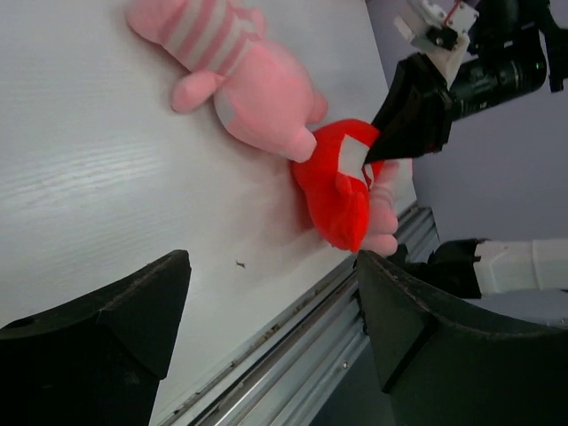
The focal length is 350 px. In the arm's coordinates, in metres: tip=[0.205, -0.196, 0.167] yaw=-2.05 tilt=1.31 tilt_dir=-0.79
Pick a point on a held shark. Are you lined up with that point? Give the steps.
Held shark: at (342, 190)
Where the gripper would land, going straight down: (115, 281)
Gap right in the picture ≈ 0.181 m
Gap up in the picture ≈ 0.099 m
Picture right, in the arm's axes = (cos(yaw), sin(yaw)) = (cos(-2.05), sin(-2.05)) = (-0.461, -0.887)
Picture up, in the arm's axes = (-sin(yaw), cos(yaw)) = (0.887, -0.461)
Move = gap right × picture right + gap up × picture up = 0.181 × (-0.461, -0.887) + 0.099 × (0.887, -0.461) = (0.004, -0.206) m
New position = tip + move = (0.205, -0.196) + (0.004, -0.206) = (0.209, -0.402) m
Length of the move = √(0.004² + (-0.206)²) = 0.206 m
Lined up (within 0.02 m)? 0.206 ≥ 0.02, so no
